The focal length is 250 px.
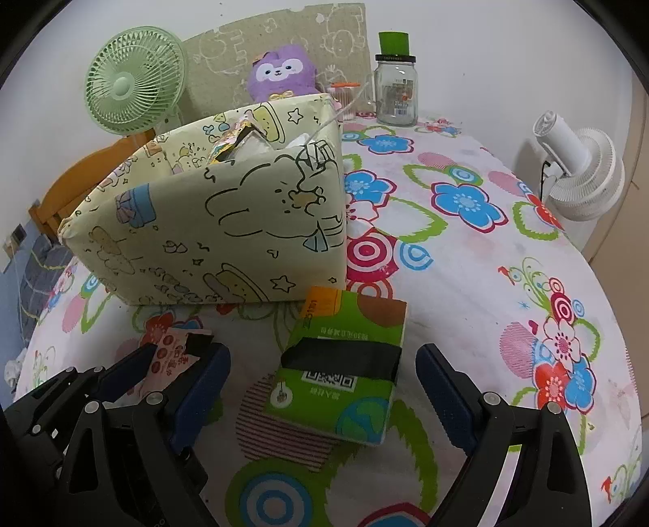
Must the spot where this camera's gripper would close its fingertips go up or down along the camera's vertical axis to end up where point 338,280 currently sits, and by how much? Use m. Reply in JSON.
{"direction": "up", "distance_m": 0.035}

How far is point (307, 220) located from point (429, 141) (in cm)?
33.4

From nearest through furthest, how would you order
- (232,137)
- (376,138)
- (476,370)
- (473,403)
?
(473,403) < (476,370) < (232,137) < (376,138)

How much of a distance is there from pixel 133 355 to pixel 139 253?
0.06m

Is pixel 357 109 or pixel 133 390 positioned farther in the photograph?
pixel 357 109

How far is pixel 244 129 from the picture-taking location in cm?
12.9

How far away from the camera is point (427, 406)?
10.6 cm

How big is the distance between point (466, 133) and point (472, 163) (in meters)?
0.16

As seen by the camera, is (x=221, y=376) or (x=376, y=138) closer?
(x=221, y=376)

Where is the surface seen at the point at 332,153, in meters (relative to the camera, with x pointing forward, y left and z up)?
(0.086, -0.004, 0.047)

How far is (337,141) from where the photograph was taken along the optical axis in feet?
0.33

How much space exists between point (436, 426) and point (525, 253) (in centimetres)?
16.0

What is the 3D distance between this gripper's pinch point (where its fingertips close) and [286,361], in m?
0.03

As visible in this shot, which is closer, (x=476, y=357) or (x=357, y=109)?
(x=476, y=357)

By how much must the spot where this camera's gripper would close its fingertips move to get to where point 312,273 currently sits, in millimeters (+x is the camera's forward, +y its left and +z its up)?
(1, 6, 39)

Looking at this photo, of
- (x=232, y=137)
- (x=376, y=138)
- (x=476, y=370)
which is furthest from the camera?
(x=376, y=138)

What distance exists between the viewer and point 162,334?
15.3 cm

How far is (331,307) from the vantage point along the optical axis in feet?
0.41

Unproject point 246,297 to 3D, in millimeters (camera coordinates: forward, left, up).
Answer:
(149, 47, -12)

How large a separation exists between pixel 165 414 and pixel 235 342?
8.4 centimetres

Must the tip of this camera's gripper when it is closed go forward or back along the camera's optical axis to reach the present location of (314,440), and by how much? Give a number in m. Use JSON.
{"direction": "back", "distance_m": 0.026}

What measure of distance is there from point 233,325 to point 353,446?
0.10 m

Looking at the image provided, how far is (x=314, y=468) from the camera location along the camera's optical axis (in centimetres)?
9.4

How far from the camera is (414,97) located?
1.092 feet

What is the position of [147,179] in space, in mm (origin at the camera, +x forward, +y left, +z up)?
(191, 175, 99)

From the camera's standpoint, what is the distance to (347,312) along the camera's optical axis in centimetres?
12.0

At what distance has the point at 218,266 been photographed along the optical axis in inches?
5.03
